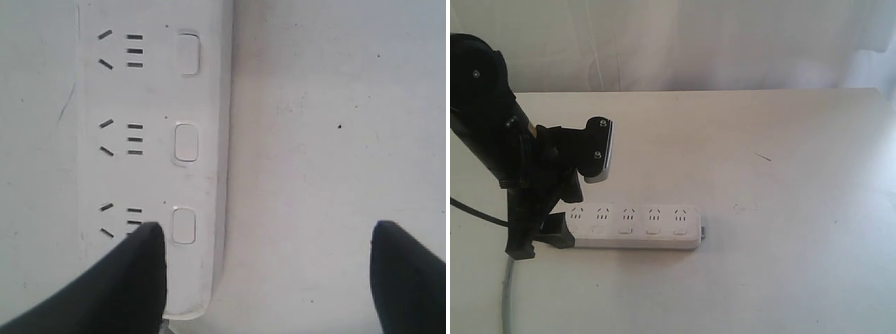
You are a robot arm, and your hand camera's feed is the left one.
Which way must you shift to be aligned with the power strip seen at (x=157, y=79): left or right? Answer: left
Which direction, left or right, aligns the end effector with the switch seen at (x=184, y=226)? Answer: left
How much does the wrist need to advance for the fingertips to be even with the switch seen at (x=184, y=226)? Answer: around 8.7 centimeters
